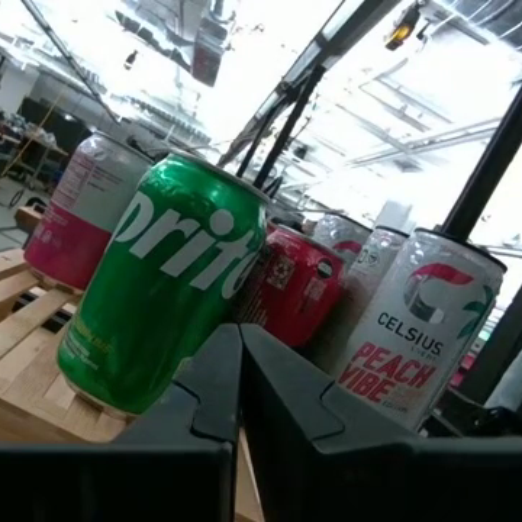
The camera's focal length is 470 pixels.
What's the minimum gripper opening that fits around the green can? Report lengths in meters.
My estimate is 0.064m.
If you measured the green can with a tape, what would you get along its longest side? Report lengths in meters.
I'd say 0.118m.
